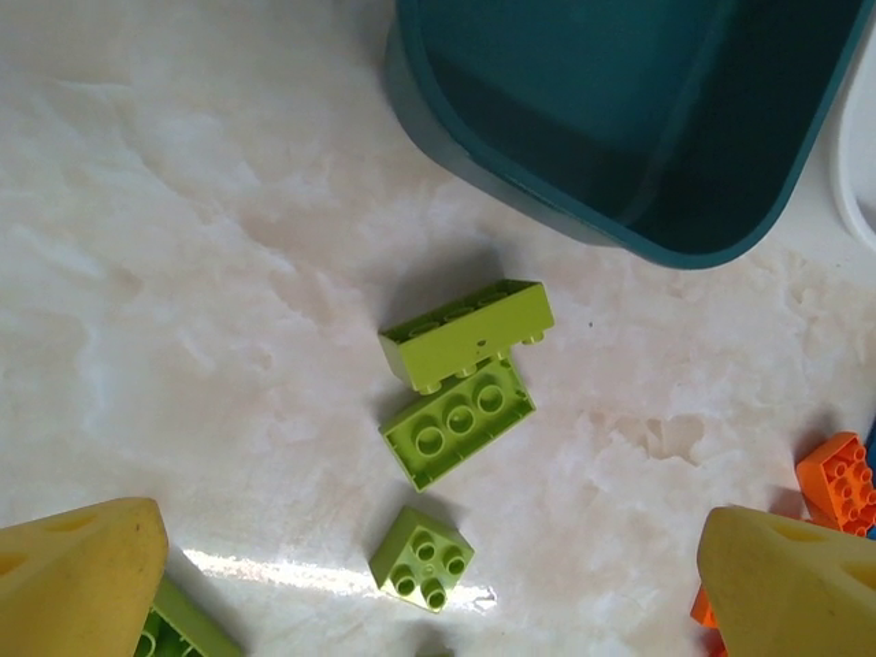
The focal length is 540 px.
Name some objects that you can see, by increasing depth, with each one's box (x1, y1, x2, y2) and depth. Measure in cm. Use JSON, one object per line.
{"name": "green toy brick", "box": [379, 281, 554, 394], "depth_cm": 20.1}
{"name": "green toy brick", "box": [370, 506, 475, 613], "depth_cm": 22.0}
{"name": "green toy brick", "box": [381, 357, 535, 491], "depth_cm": 23.3}
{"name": "teal plastic bin", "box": [386, 0, 875, 268], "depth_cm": 25.3}
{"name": "orange toy brick", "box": [797, 433, 876, 537], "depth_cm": 30.4}

